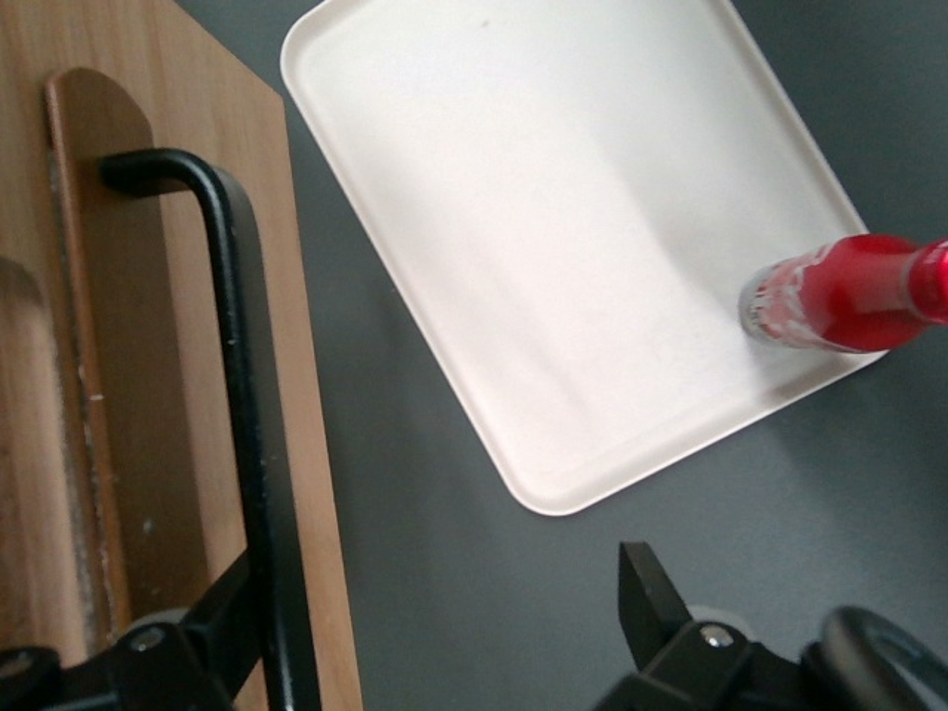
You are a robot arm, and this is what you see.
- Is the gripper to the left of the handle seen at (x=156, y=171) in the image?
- No.
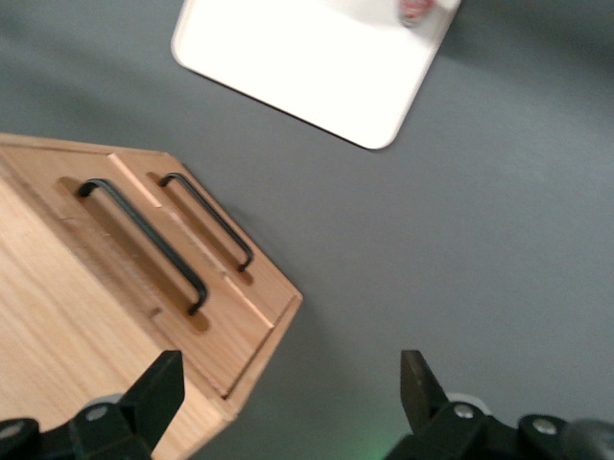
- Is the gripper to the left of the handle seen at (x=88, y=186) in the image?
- No.
